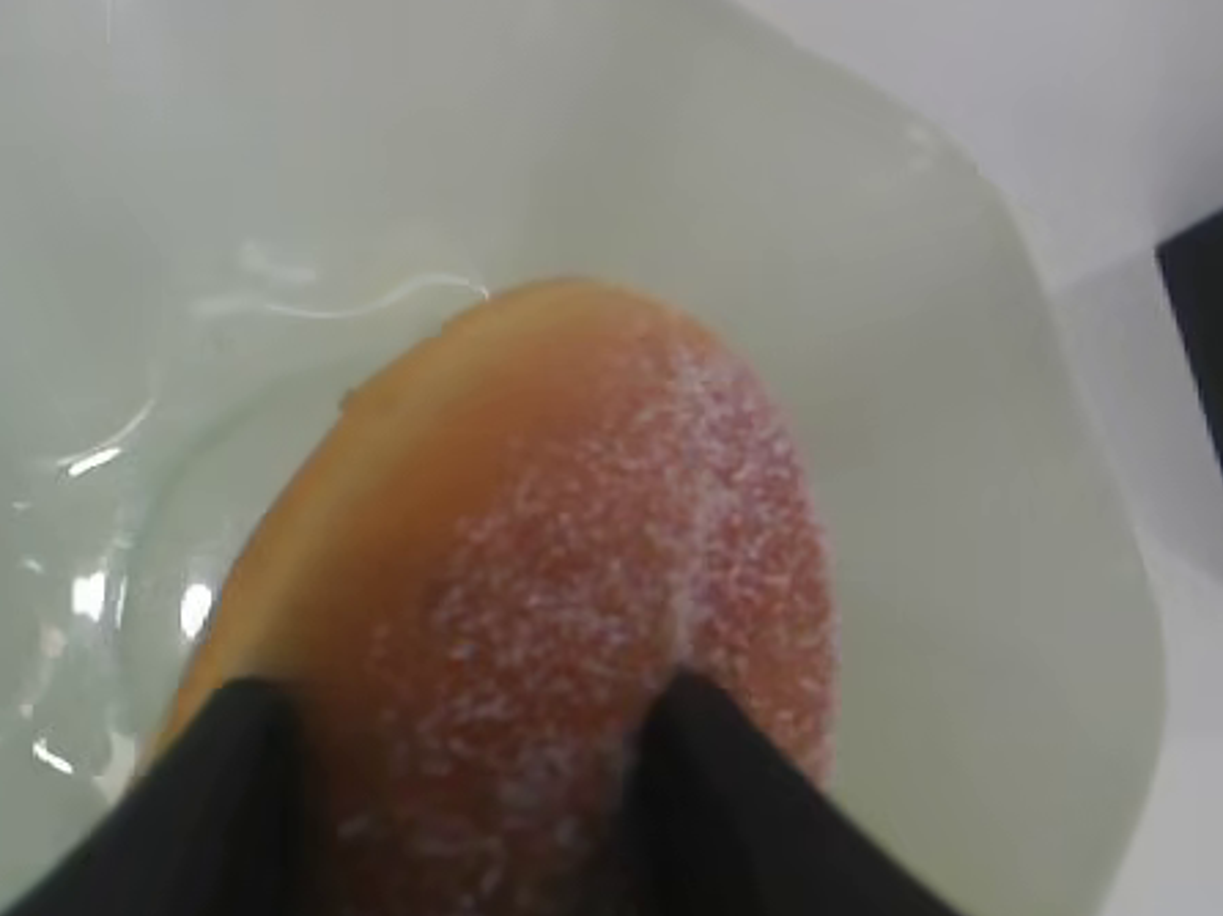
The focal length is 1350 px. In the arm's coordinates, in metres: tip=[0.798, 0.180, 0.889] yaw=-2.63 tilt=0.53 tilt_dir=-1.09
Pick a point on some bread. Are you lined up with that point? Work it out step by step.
Bread: at (555, 511)
Spot straight below the gripper: (469, 780)
Error right in the picture ~ 0.006 m
Error up in the picture ~ 0.023 m
Picture right, in the arm's axes = (cos(yaw), sin(yaw)) = (cos(-2.63), sin(-2.63)) = (-0.872, -0.490)
Picture up, in the arm's axes = (-sin(yaw), cos(yaw)) = (0.490, -0.872)
Move = error right * picture right + error up * picture up = 0.006 * (-0.872, -0.490) + 0.023 * (0.490, -0.872) = (0.006, -0.023) m
New position = tip + move = (0.798, 0.180) + (0.006, -0.023) = (0.804, 0.157) m
Length of the move = sqrt(0.006**2 + (-0.023)**2) = 0.024 m
Lined up (within 0.02 m)? 0.024 >= 0.02, so no
